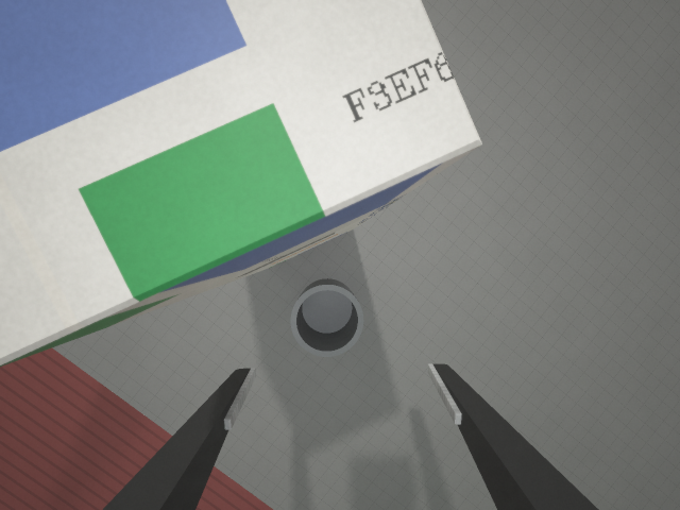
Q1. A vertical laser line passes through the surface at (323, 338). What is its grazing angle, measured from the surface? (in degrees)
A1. 2°

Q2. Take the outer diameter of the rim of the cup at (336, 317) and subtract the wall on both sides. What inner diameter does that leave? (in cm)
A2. 4 centimetres

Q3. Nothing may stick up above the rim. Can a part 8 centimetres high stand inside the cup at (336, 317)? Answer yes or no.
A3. no

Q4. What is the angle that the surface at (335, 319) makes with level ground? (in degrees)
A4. 0°

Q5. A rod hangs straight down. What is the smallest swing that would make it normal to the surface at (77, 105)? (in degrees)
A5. 0°

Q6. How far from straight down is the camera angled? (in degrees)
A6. 3°

